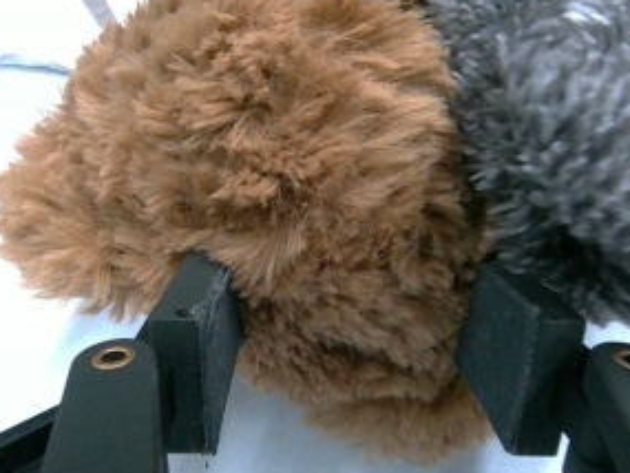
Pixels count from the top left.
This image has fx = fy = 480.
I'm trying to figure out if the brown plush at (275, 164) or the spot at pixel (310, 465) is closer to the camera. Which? The brown plush at (275, 164) is closer to the camera.
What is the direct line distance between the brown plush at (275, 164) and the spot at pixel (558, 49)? About 4.7 cm, straight-line.
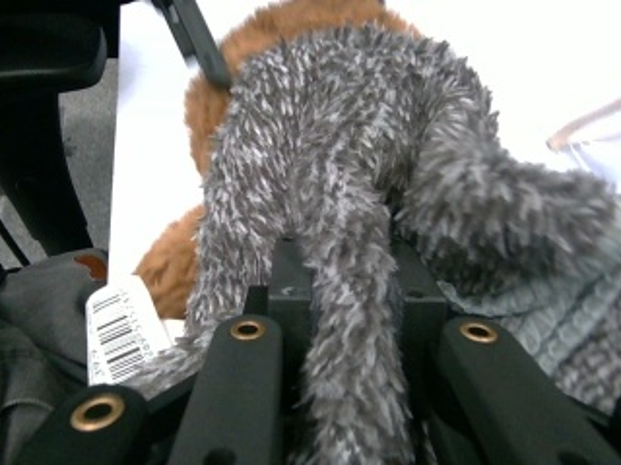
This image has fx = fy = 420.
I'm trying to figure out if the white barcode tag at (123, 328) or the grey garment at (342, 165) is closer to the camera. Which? The grey garment is closer to the camera.
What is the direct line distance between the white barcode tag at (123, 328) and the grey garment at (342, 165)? About 19.4 cm, straight-line.
